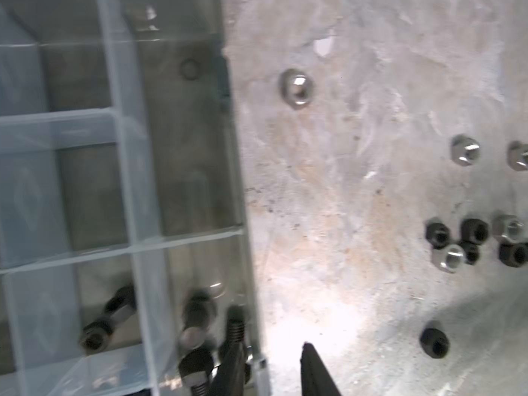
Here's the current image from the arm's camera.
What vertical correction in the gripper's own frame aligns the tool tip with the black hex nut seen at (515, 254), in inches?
2.4in down.
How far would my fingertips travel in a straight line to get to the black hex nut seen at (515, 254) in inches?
11.1in.
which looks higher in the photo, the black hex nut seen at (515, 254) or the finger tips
The black hex nut seen at (515, 254).
